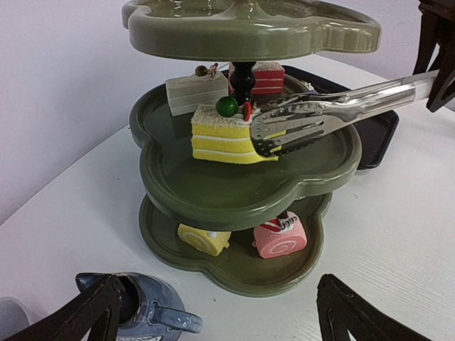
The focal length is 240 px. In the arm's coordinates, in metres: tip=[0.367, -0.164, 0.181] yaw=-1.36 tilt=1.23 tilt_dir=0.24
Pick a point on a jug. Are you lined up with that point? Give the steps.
Jug: at (153, 315)
Spot straight below the gripper: (233, 333)
Gap right in the image ≈ -0.064 m
Gap up in the image ≈ 0.006 m
Image right, in the arm's axes = (cos(yaw), sin(yaw)) = (cos(-1.36), sin(-1.36)) = (0.209, -0.978)
Image up, in the arm's axes = (-sin(yaw), cos(yaw)) = (0.978, 0.209)
Move = gap right · image right + gap up · image up = -0.064 · (0.209, -0.978) + 0.006 · (0.978, 0.209) = (-0.008, 0.064) m
New position = tip + move = (0.367, -0.164) + (-0.008, 0.064) = (0.359, -0.100) m
Distance to move = √((-0.008)² + 0.064²) = 0.064 m
Lined up (within 0.02 m)? 0.064 ≥ 0.02, so no
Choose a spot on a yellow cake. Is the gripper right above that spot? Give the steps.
Yellow cake: at (209, 241)
Spot straight below the gripper: (233, 333)
Gap right in the image ≈ -0.023 m
Gap up in the image ≈ 0.097 m
Image right, in the arm's axes = (cos(yaw), sin(yaw)) = (cos(-1.36), sin(-1.36)) = (0.209, -0.978)
Image up, in the arm's axes = (-sin(yaw), cos(yaw)) = (0.978, 0.209)
Move = gap right · image right + gap up · image up = -0.023 · (0.209, -0.978) + 0.097 · (0.978, 0.209) = (0.090, 0.043) m
New position = tip + move = (0.367, -0.164) + (0.090, 0.043) = (0.457, -0.121) m
Distance to move = √(0.090² + 0.043²) = 0.100 m
Lined up (within 0.02 m)? 0.100 ≥ 0.02, so no
